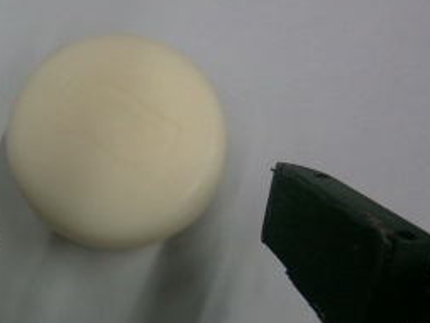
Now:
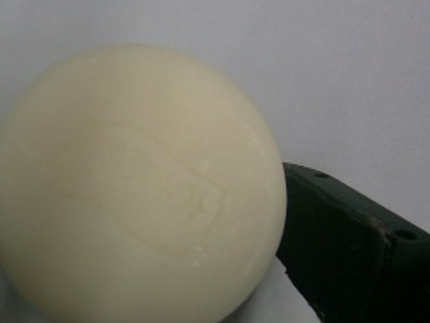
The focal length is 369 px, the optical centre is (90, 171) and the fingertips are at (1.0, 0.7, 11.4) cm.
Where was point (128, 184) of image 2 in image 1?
[111, 124]
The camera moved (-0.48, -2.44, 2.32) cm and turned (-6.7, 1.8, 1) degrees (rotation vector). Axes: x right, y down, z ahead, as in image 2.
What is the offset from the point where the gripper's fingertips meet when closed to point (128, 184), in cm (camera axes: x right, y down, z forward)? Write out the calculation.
Match in image 1: (111, 124)
Lens distortion: small
Without the rotation = (111, 124) rotated by (6.7, -1.8, -1) degrees = (98, 79)
Parallax in y = 79 − 184 = -105 px
Pixels from centre = 79 − 171 = -92 px
Depth = (focal length × move down − pixels from centre × move ahead) / parallax = (369 × (-2.44) − (-92) × 2.32) / (-105) = (-900.36 − (-213.44)) / (-105) = -686.92 / (-105) = 6.5 cm
Right of the camera = (x − centre x) × depth / focal length = (128 − 90) × 6.5 / 369 = 0.7 cm
Down from the camera = (y − centre y) × depth / focal length = (184 − 171) × 6.5 / 369 = 0.2 cm
From the fingertips = (right, down, depth) − fingertips = (0.7, 0.2, 6.5) − (1.0, 0.7, 11.4) = (-0.3, -0.5, -4.9) cm
If I closed now, would that point be between the fingertips? no
